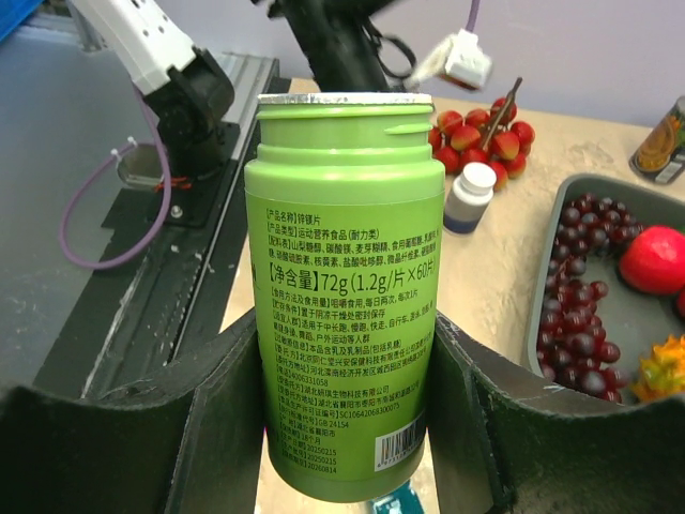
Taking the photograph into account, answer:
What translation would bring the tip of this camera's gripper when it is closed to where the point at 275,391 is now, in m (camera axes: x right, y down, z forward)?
(-0.018, 0.015, -0.041)

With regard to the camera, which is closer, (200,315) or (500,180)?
(200,315)

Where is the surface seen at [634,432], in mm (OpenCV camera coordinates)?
(29, 17, 42)

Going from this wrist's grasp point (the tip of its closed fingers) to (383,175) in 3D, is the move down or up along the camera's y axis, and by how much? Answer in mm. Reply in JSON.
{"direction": "up", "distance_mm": 36}

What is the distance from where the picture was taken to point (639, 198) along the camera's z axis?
54.6 cm

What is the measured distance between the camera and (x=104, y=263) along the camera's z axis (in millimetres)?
454

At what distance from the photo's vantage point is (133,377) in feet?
1.305

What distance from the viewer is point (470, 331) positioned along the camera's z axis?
467 mm

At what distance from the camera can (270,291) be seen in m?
0.099

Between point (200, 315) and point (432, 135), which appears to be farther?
point (432, 135)

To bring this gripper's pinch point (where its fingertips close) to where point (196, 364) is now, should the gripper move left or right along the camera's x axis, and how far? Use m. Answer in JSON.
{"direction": "left", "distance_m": 0.032}

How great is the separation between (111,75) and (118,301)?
1.411 feet

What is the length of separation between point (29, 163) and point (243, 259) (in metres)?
0.318

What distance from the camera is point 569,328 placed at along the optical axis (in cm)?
42.0

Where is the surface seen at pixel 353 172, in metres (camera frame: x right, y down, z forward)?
(0.001, -0.018, 0.085)

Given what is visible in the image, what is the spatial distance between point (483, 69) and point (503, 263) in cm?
25.7

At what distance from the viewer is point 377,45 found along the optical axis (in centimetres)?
36.2

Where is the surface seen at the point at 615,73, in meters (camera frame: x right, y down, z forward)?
(0.445, -0.319, 0.698)

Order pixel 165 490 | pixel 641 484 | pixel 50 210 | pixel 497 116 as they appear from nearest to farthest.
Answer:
1. pixel 641 484
2. pixel 165 490
3. pixel 50 210
4. pixel 497 116

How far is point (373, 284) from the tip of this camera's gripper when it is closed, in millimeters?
59

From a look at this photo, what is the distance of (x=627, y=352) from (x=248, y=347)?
49.7cm

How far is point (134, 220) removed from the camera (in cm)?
50.1

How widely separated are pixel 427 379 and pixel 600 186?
1.797 ft

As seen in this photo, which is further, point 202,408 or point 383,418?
point 383,418

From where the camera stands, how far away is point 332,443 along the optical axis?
0.343 ft

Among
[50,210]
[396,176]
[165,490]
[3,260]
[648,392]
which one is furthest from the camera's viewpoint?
[50,210]

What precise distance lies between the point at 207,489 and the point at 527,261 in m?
0.523
